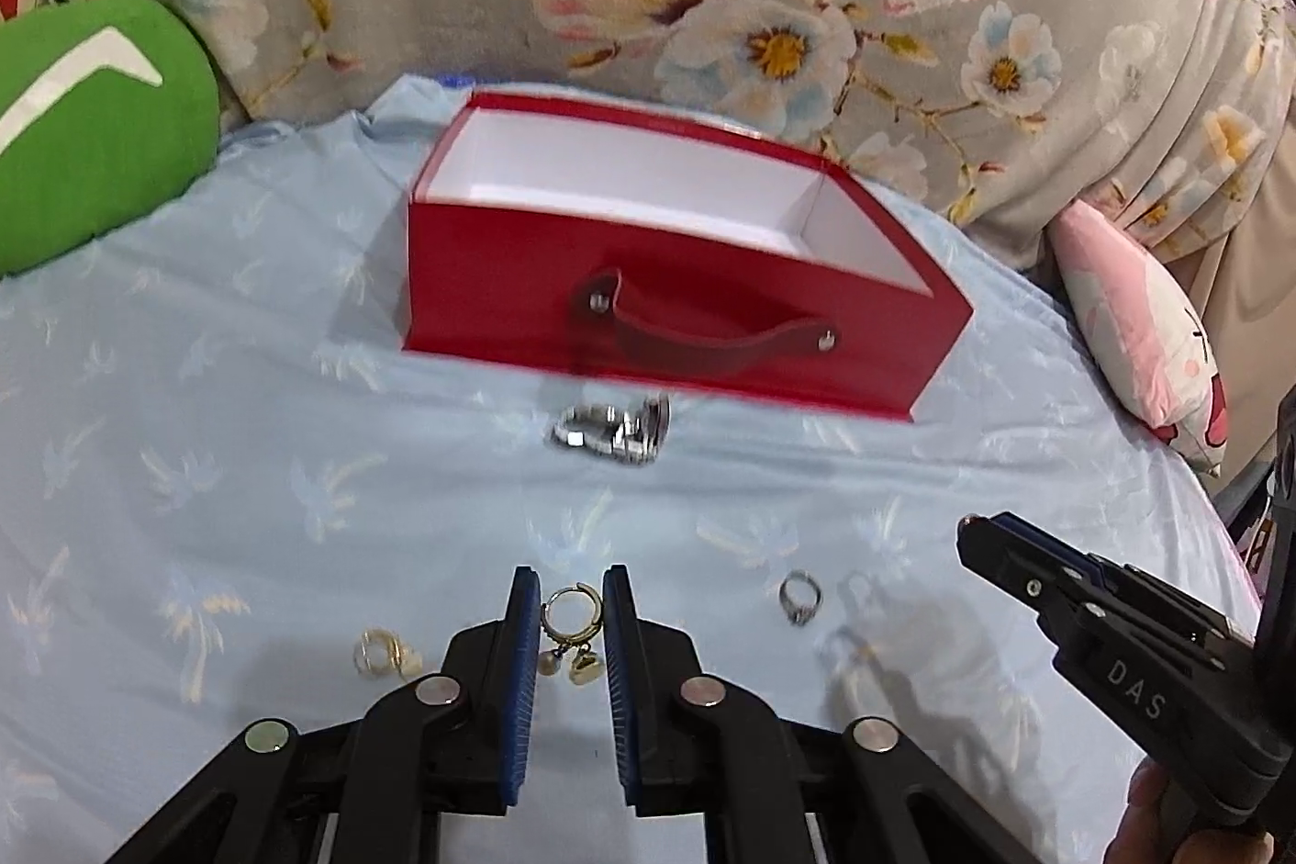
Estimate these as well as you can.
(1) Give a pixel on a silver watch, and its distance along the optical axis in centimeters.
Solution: 613,430, 26.3cm
